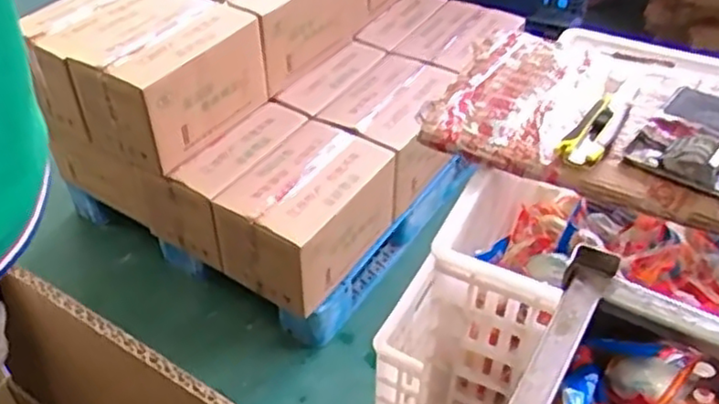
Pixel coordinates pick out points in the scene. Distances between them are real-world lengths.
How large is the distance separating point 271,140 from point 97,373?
54.80 inches

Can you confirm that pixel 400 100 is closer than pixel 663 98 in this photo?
No

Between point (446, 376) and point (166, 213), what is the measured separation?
111.4cm

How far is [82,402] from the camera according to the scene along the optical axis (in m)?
0.356

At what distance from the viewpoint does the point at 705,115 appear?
2.162ft

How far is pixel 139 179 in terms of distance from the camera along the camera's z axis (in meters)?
1.632

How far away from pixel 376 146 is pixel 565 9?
1.135 meters

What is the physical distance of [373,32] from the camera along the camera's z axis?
2025 millimetres

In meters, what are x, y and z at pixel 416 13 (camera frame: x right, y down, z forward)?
(0.178, -0.604, 2.207)

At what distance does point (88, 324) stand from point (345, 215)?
132.2 cm

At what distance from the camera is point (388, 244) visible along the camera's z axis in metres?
1.909

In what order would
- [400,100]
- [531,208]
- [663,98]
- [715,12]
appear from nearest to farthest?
[663,98] → [531,208] → [400,100] → [715,12]

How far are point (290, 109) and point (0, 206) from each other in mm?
1549

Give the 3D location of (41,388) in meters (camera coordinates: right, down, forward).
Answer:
(-0.186, 0.109, 0.384)

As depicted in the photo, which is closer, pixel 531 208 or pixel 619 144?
pixel 619 144

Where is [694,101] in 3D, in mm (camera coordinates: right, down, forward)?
(319, -97, 682)

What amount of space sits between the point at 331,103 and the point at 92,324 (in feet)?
5.224

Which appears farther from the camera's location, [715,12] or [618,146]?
[715,12]

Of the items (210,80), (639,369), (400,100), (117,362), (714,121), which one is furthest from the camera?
(400,100)

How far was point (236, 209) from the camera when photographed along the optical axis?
1.556 metres

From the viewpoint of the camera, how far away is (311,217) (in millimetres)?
1556

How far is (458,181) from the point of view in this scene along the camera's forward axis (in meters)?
2.183

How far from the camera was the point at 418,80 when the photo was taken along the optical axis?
1891 mm
